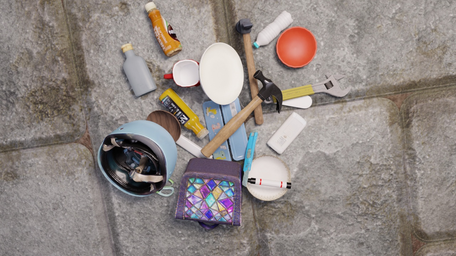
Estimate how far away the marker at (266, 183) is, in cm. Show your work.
Opposite edges: (247, 180), (291, 185)
Real size across the view ~ 13.5 cm
Size in the image = sqrt((291 - 247)**2 + (185 - 180)**2) = 44 px
Focal length ~ 330 px
Depth = focal length * real size / size in the image = 330 * 13.5 / 44 = 101.2 cm
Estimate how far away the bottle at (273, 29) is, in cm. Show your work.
Opposite edges: (254, 46), (290, 14)
Real size across the view ~ 14.7 cm
Size in the image = sqrt((290 - 254)**2 + (46 - 14)**2) = 48 px
Depth = focal length * real size / size in the image = 330 * 14.7 / 48 = 101.1 cm
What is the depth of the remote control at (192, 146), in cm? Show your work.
Opposite edges: (178, 138), (206, 157)
Real size across the view ~ 11.0 cm
Size in the image = sqrt((206 - 178)**2 + (157 - 138)**2) = 34 px
Depth = focal length * real size / size in the image = 330 * 11.0 / 34 = 106.8 cm
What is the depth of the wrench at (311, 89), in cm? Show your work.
Opposite edges: (267, 99), (349, 91)
Real size across the view ~ 25.6 cm
Size in the image = sqrt((349 - 267)**2 + (99 - 91)**2) = 82 px
Depth = focal length * real size / size in the image = 330 * 25.6 / 82 = 103.0 cm
